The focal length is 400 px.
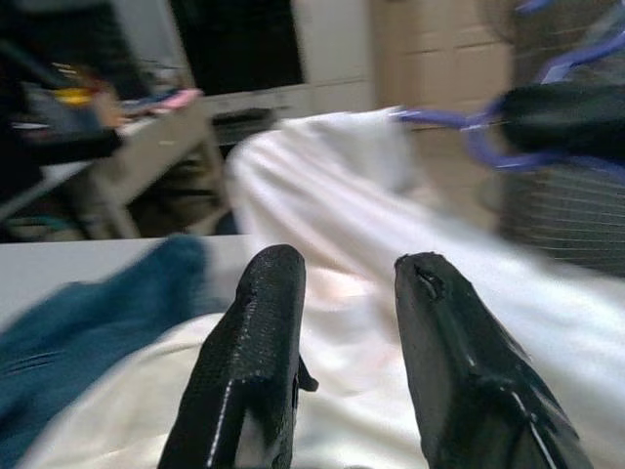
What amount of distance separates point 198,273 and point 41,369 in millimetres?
121

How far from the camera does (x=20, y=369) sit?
0.269 meters

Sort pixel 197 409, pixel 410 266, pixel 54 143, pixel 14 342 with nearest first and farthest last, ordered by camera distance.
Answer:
1. pixel 197 409
2. pixel 410 266
3. pixel 14 342
4. pixel 54 143

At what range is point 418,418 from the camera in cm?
8.3

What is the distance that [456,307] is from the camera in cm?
6.9

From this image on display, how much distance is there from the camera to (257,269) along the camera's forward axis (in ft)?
0.263

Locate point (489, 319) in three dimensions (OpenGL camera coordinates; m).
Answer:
(0.030, -0.015, -0.067)

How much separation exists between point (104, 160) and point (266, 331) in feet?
3.225

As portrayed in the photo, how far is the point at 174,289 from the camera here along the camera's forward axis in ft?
1.024

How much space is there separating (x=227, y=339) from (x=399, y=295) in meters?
0.045

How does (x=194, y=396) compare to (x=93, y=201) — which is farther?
(x=93, y=201)

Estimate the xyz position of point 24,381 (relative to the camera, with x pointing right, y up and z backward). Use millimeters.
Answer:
(-189, -96, -257)

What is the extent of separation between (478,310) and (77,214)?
1009 millimetres

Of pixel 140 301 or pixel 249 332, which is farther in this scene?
pixel 140 301

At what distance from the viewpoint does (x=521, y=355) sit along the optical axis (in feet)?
0.206

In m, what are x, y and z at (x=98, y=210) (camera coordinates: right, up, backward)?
(-0.514, 0.058, -0.934)

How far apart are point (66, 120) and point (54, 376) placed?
846 millimetres

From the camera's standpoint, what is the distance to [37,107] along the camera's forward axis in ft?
2.979

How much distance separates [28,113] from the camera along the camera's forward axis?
36.25 inches

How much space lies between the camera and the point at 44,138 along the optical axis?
88.7 centimetres

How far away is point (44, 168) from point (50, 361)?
0.700 metres

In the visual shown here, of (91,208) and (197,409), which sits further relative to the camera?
(91,208)

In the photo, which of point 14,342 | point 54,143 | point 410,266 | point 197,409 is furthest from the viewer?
point 54,143
